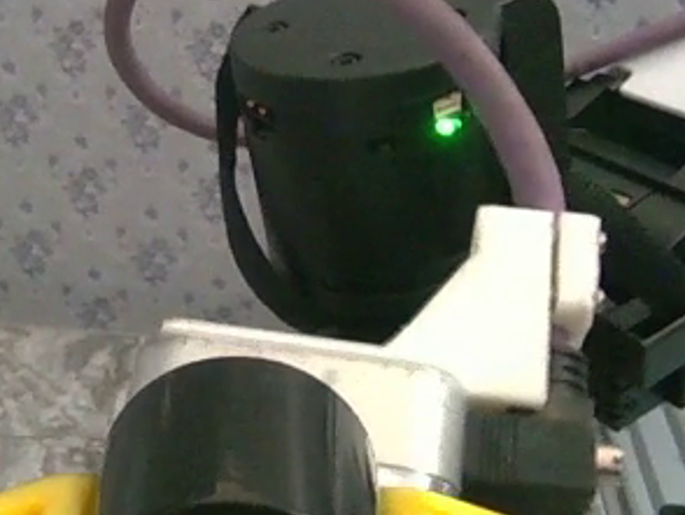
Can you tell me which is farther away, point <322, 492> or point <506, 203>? Point <506, 203>
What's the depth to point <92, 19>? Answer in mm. 702 millimetres
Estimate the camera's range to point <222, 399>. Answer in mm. 79 millimetres
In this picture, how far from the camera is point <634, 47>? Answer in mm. 288 millimetres
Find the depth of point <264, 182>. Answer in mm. 198 millimetres
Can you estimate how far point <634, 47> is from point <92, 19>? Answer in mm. 520 millimetres
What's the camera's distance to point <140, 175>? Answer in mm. 768 millimetres
